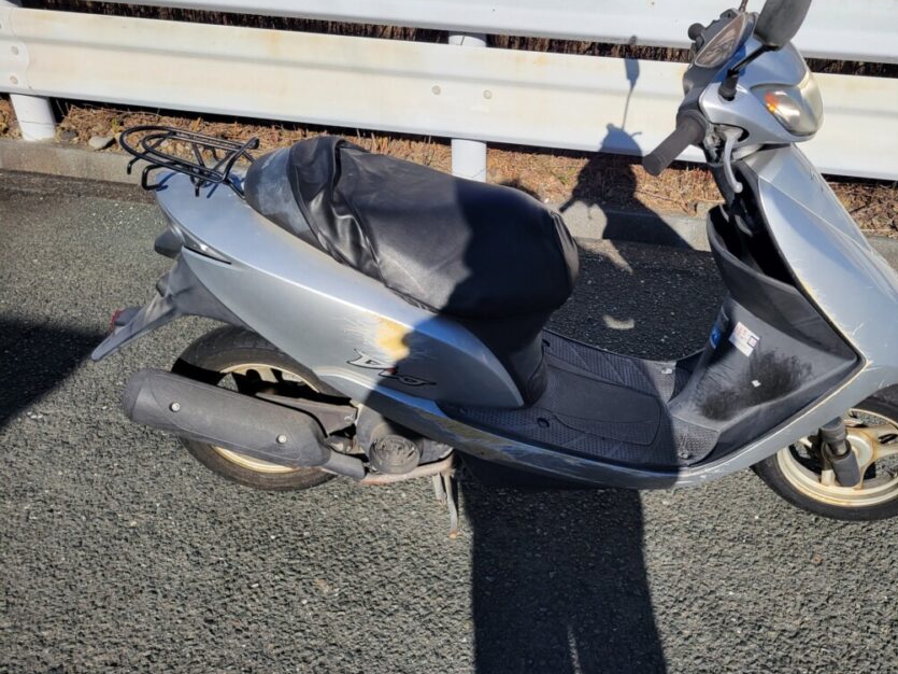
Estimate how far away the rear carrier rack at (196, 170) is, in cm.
137.8
